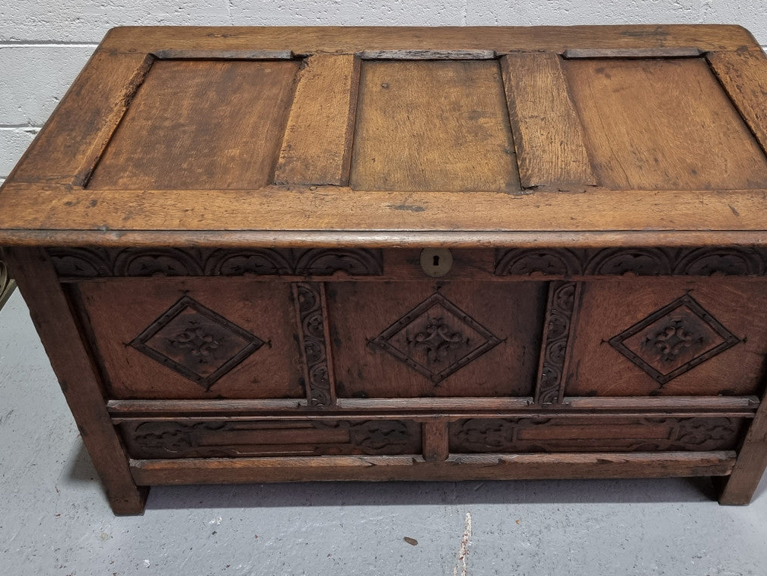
Along the camera's viewing axis, the lower carved rail near <432, 470> is 1.47 m out.
The hinged lid near <432, 142> lies at roughly 1.34 m from the camera.
The distance separating the carved front panel near <271, 436> and the carved frieze near <212, 262> is roughly 0.32 m.
The distance between the camera and the carved front panel near <271, 436> comes out to 1.44 m.
The additional distance from the camera to the spot at pixel <434, 104>, beyond the carved frieze near <212, 262>, is 0.19 m.
The scene depth at the spot at pixel <555, 57> is 1.50 m.
